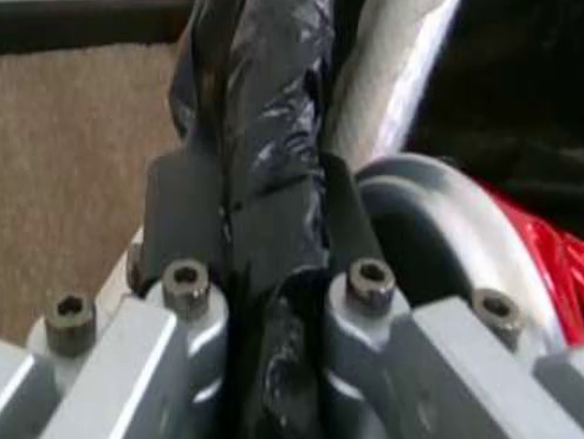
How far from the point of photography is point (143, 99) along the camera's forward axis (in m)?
0.592

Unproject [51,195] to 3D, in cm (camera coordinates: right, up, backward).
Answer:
(-21.7, 1.5, -49.3)

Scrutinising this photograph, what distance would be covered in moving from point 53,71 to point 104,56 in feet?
0.203

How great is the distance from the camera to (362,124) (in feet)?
0.416

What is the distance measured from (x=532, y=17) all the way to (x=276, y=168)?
130mm

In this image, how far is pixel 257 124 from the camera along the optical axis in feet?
0.323

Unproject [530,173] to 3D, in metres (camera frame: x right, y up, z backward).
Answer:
(0.081, 0.013, -0.217)

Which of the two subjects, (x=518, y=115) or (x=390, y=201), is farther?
(x=518, y=115)

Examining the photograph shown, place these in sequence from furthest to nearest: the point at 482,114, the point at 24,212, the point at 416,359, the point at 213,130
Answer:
the point at 24,212 > the point at 482,114 > the point at 213,130 > the point at 416,359

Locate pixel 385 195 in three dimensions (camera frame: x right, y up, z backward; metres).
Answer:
(0.019, 0.004, -0.125)

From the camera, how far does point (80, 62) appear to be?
21.76 inches

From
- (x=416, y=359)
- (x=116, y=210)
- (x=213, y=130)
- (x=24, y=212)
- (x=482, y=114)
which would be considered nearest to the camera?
(x=416, y=359)

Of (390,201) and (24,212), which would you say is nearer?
(390,201)

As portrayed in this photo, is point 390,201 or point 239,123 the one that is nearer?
point 239,123

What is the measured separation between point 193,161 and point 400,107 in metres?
0.046

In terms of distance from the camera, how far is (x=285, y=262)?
9.1 cm

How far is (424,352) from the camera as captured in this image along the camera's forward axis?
8.3 cm

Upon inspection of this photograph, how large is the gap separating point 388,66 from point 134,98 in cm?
50.0

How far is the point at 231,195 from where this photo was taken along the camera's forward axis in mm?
98

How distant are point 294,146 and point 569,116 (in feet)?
0.479

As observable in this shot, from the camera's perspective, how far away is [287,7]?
10.5 centimetres

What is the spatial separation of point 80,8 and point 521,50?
433mm

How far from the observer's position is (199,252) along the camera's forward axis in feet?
0.314
